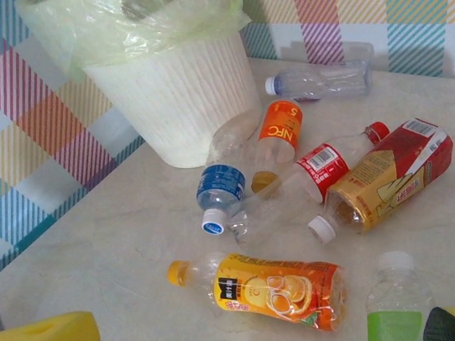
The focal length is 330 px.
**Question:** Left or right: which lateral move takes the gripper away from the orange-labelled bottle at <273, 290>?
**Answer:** Left.

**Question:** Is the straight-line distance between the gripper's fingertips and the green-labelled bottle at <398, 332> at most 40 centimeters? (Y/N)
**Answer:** Y.

